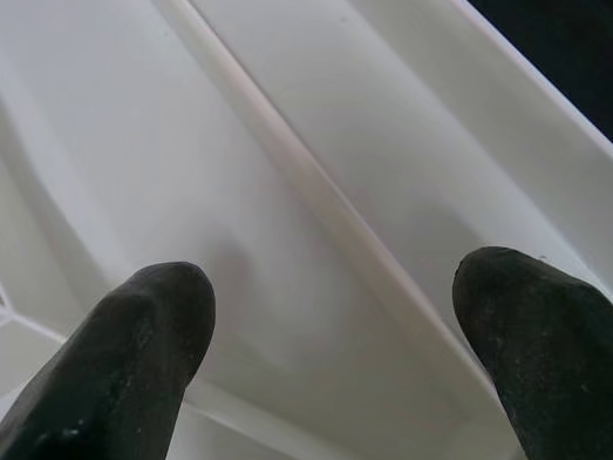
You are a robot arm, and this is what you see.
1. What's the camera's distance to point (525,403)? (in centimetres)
7.7 cm.
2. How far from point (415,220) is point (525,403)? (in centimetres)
5.8 cm
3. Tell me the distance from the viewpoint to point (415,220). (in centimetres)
Its depth is about 12.5 cm.
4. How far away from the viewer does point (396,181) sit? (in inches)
It's about 5.1 in away.
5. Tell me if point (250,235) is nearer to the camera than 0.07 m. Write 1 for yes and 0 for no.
0
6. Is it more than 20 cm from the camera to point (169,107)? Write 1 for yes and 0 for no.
0
